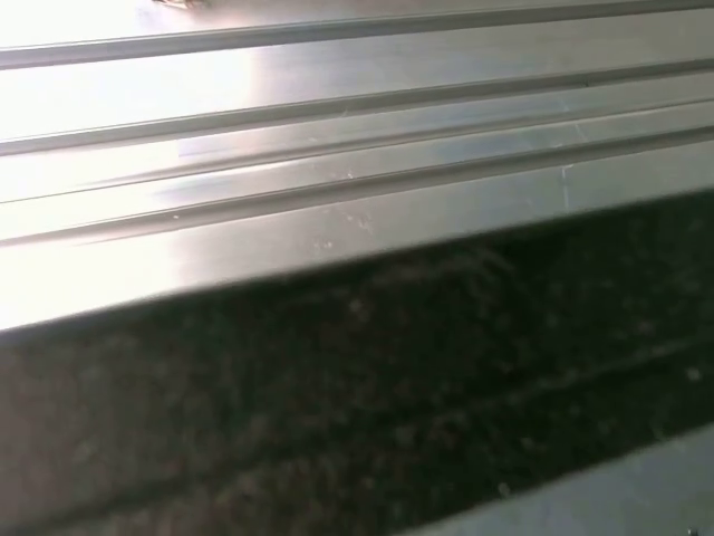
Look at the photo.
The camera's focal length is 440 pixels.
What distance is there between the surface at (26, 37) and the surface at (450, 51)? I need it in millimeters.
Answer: approx 189 mm
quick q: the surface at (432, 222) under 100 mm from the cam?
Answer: No
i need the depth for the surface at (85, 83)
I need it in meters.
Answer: That's 0.185 m.
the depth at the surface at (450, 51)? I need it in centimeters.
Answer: Depth: 21.8 cm.
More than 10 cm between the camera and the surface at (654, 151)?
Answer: Yes
